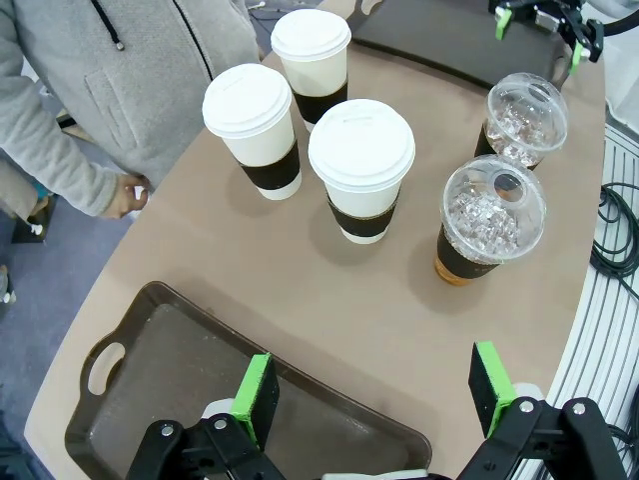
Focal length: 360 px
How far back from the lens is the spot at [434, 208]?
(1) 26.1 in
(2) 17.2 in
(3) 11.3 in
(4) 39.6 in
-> 2
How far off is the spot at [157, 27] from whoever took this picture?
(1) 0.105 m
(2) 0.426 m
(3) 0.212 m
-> 2
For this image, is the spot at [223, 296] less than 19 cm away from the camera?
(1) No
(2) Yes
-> 1
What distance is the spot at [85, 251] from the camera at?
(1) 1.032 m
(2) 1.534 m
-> 2
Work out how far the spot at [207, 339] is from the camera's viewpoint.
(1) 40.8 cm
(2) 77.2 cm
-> 1
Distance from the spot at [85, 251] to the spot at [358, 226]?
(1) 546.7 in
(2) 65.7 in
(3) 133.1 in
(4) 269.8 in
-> 2
